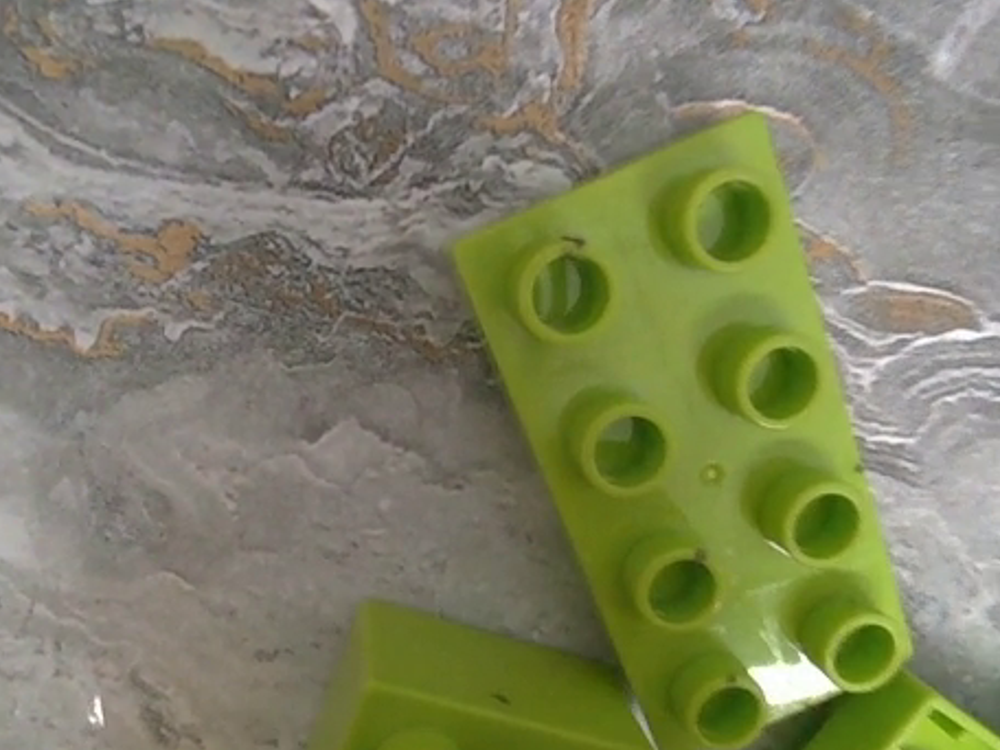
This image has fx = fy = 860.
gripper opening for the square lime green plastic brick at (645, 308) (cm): 3.1
